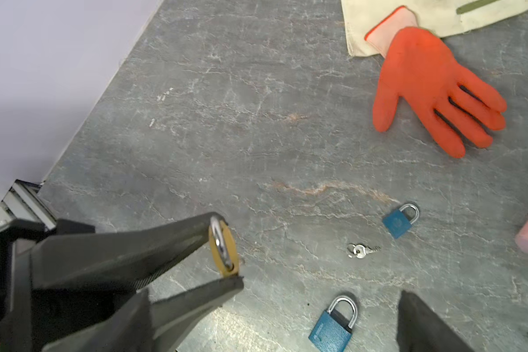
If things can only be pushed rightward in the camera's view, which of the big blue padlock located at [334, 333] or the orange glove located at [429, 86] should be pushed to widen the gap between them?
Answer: the orange glove
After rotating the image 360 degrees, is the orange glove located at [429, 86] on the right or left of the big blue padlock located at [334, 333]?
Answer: right
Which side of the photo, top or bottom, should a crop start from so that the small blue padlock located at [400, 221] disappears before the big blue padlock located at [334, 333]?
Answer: top
